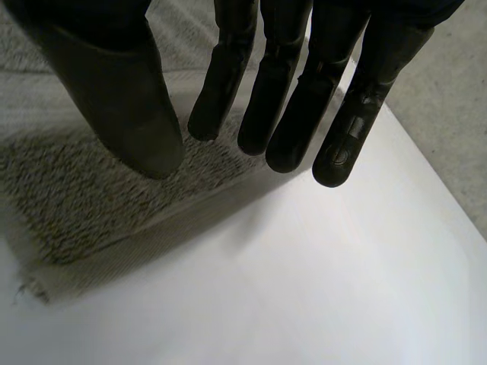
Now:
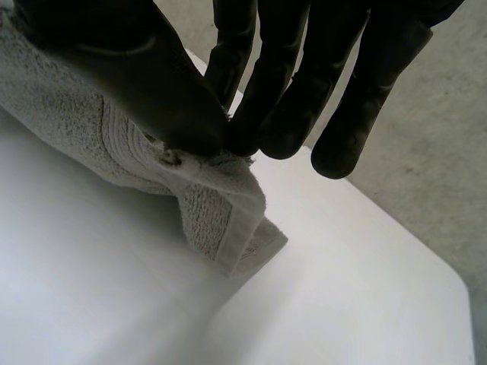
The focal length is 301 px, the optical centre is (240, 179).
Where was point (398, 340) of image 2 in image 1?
[472, 338]
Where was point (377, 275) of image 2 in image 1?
[443, 251]
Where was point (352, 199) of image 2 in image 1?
[410, 151]
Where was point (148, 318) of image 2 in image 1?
[189, 289]
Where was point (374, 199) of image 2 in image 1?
[428, 157]
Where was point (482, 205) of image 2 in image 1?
out of view
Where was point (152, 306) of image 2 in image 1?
[197, 265]
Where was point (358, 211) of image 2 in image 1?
[416, 167]
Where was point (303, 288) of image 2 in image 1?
[384, 259]
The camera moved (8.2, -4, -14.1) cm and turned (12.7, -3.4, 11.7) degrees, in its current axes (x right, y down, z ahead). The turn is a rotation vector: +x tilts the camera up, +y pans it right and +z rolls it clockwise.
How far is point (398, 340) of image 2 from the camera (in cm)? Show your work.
Match in image 1: (472, 338)
Lens distortion: small
With the camera's turn undone = (472, 338) rotated by (-12.7, 3.4, -11.7) degrees = (581, 381)
Disparity in x = 581 - 398 = 183 px
Pixels from centre = 581 - 240 = 341 px
Depth = (focal length · move right - pixels from centre · move ahead) / disparity = (301 · 8.2 - 341 · (-14.1)) / 183 = (2468.2 - (-4808.1)) / 183 = 7276.3 / 183 = 39.8 cm
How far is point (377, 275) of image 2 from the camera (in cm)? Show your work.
Match in image 1: (443, 251)
Lens distortion: small
With the camera's turn undone = (443, 251) rotated by (-12.7, 3.4, -11.7) degrees = (504, 280)
Disparity in x = 504 - 377 = 127 px
Pixels from centre = 504 - 240 = 264 px
Depth = (focal length · move right - pixels from centre · move ahead) / disparity = (301 · 8.2 - 264 · (-14.1)) / 127 = (2468.2 - (-3722.4)) / 127 = 6190.6 / 127 = 48.7 cm
